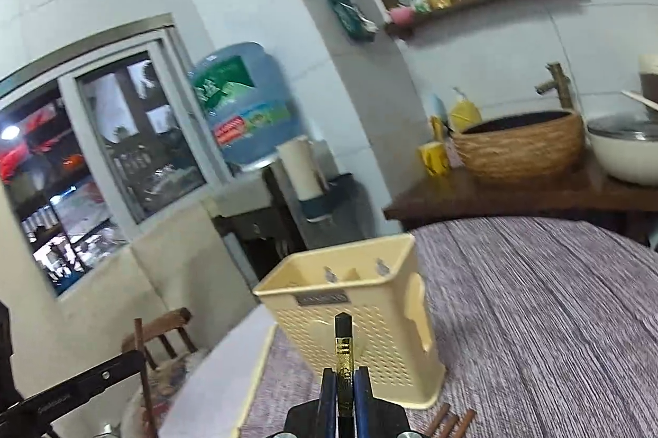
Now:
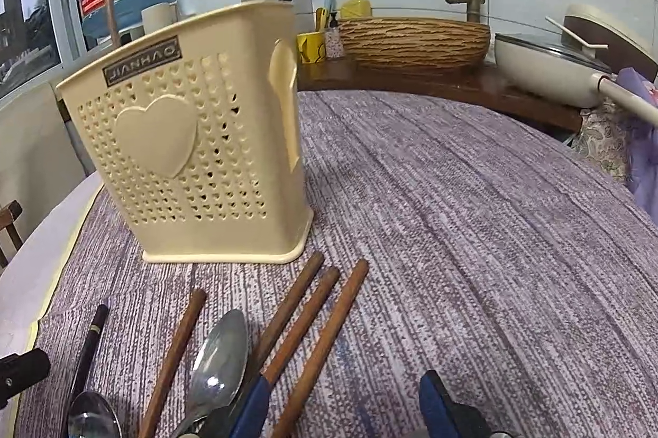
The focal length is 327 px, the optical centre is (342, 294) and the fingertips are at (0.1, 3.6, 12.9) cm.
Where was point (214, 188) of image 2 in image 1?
[378, 367]
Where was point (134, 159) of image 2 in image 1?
[321, 346]
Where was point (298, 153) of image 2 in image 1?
[431, 332]
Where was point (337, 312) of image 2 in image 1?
out of view
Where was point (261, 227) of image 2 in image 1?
[408, 389]
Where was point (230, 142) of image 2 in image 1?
[386, 347]
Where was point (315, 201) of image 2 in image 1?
[447, 357]
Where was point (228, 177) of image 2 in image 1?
[387, 363]
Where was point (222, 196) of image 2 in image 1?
[383, 372]
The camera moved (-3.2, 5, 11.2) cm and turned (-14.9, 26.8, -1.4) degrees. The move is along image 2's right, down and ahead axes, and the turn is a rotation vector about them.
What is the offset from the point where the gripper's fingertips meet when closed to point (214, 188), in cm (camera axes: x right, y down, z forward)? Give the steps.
Match in image 1: (378, 367)
Lens distortion: too large to triangulate
Estimated depth ≈ 16.6 cm
Right of the camera ≈ -7.2 cm
Down from the camera ≈ -6.0 cm
From the fingertips = (right, down, depth) − fingertips = (-7.2, -6.0, 16.6) − (0.1, 3.6, 12.9) = (-7.3, -9.6, 3.7) cm
If I closed now, would that point be between the fingertips? no
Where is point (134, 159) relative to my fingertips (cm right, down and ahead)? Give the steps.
Match in image 1: (321, 346)
Lens distortion: too large to triangulate
Estimated depth ≈ 14.8 cm
Right of the camera ≈ -12.1 cm
Down from the camera ≈ -7.8 cm
From the fingertips = (right, down, depth) − fingertips = (-12.1, -7.8, 14.8) − (0.1, 3.6, 12.9) = (-12.2, -11.4, 1.9) cm
If I closed now, would that point be between the fingertips? no
